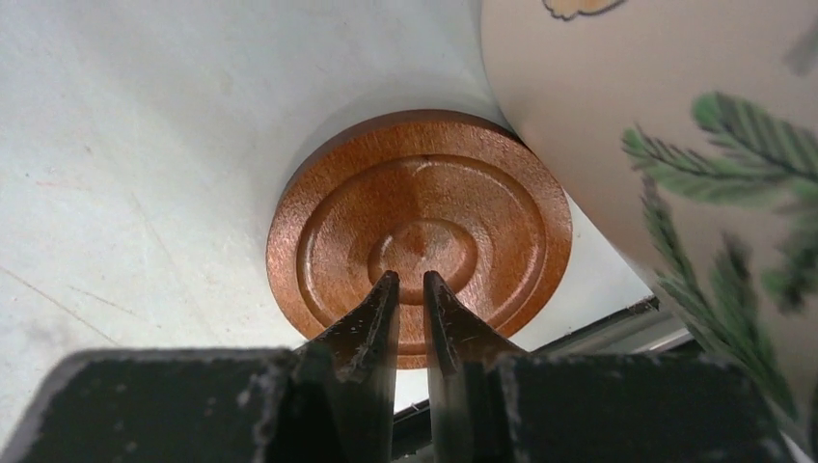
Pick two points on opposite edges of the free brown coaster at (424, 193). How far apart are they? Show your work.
Actual size ~ 10.6 cm
Opposite edges: (284, 192), (559, 281)
Size in pixels = sqrt((559 - 284)**2 + (281 - 192)**2) = 289 px
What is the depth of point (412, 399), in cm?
21.1
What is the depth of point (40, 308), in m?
0.152
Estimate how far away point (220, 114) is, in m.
0.123
